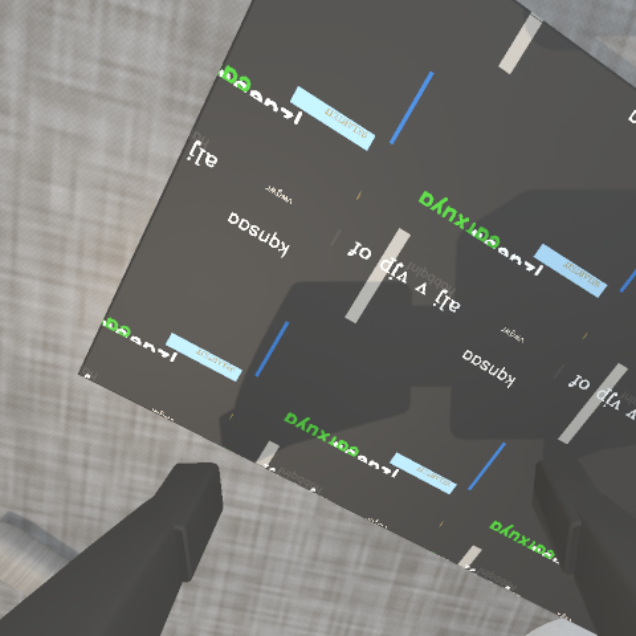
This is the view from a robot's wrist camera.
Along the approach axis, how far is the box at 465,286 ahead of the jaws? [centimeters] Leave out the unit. 1.4
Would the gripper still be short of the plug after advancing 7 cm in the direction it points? no
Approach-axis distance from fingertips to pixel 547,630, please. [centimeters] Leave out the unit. 3.8
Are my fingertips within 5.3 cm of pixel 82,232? no
